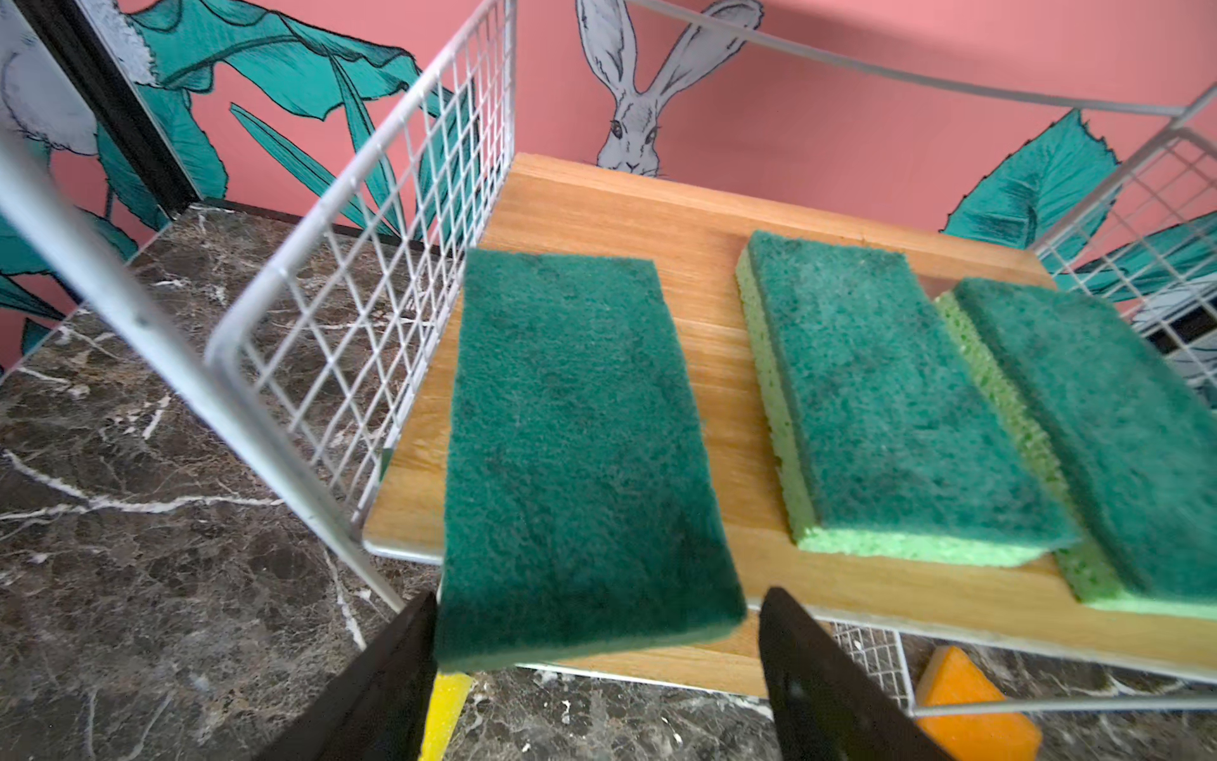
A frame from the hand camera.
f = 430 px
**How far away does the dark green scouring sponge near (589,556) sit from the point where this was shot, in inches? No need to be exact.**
Its depth is about 4 in.

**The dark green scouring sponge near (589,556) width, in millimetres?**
Close to 65 mm.

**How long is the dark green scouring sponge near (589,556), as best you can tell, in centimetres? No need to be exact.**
It comes to about 11 cm.

